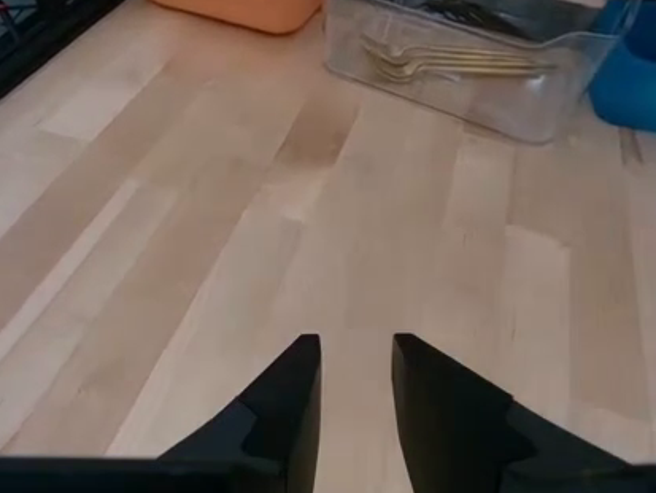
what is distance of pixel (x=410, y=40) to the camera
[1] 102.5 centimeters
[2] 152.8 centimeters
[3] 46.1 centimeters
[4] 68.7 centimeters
[3]
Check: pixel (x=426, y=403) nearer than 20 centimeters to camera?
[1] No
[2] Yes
[2]
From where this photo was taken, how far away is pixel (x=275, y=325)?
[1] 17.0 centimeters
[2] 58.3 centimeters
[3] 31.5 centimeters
[3]
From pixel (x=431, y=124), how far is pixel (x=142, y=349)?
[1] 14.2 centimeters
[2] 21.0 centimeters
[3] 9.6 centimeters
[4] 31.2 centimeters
[4]
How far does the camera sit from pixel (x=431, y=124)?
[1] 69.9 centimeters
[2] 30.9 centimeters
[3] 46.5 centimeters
[3]
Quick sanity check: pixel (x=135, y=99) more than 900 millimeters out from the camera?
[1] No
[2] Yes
[1]
